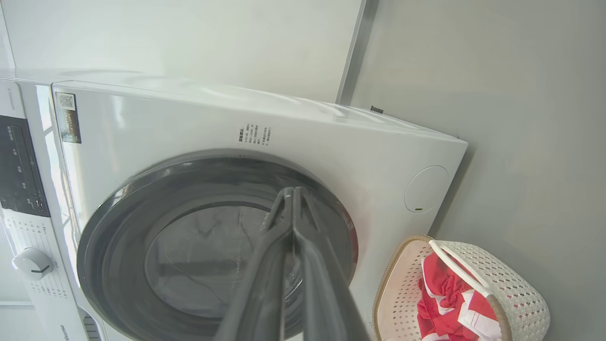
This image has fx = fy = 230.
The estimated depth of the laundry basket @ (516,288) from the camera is 0.342 metres.
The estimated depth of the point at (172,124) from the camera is 0.342 metres.
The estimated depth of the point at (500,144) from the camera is 0.441 metres.
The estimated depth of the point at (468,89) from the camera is 0.516 metres.
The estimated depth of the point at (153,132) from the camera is 0.341 metres.
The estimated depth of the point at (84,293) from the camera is 0.384 metres.
